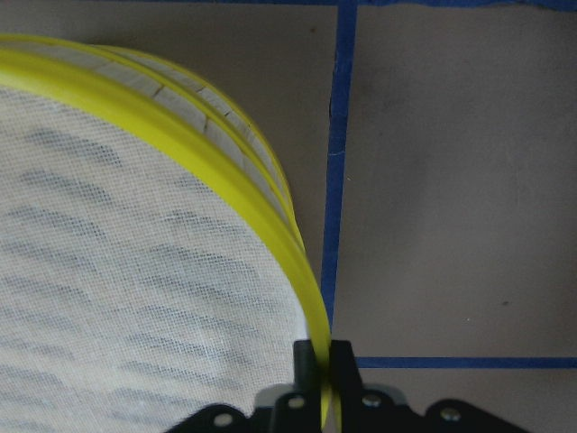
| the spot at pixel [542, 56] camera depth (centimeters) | 22.9 |
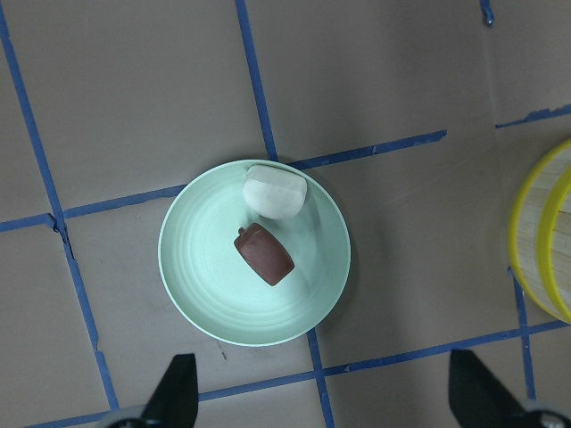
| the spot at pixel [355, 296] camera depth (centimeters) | 46.6 |
